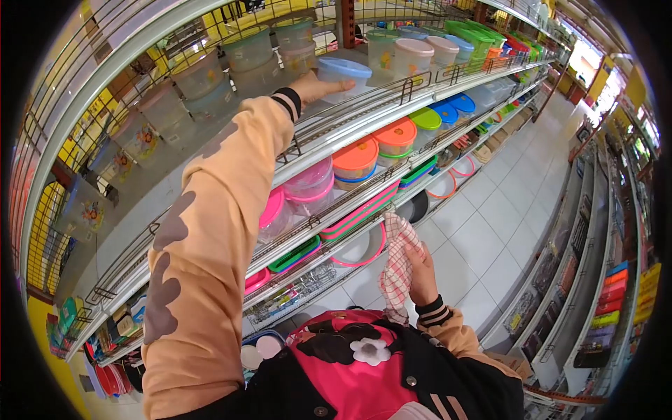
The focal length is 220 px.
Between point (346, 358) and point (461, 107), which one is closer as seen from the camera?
point (346, 358)

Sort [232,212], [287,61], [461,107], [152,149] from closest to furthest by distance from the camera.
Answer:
[232,212] < [152,149] < [287,61] < [461,107]

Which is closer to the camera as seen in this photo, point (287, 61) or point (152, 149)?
point (152, 149)

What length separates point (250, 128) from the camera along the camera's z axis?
0.22 m

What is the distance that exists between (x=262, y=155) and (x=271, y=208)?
293mm

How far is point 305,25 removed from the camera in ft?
1.27

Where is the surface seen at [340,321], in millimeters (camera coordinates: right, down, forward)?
(2, 189, 328)

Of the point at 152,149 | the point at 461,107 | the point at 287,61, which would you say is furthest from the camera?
the point at 461,107

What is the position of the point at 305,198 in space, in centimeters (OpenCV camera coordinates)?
(-8.6, -2.9, 54.1)

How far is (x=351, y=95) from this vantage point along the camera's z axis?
34.9 cm

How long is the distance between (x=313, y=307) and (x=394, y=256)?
3.596 ft

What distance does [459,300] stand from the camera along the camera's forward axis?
1.27 m

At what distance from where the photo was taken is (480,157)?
5.083ft

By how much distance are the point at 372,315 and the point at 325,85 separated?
46.5 cm

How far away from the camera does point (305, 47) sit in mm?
439

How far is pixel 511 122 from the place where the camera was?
168.4cm

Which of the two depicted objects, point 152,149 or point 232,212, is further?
point 152,149

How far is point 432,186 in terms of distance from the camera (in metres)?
1.39

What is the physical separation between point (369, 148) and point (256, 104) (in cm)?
41.5

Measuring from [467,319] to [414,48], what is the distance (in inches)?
63.33

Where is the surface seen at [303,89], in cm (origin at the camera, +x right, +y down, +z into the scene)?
(-5.3, -17.7, 27.8)

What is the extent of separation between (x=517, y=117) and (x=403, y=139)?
235.1 cm

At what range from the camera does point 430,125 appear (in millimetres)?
639
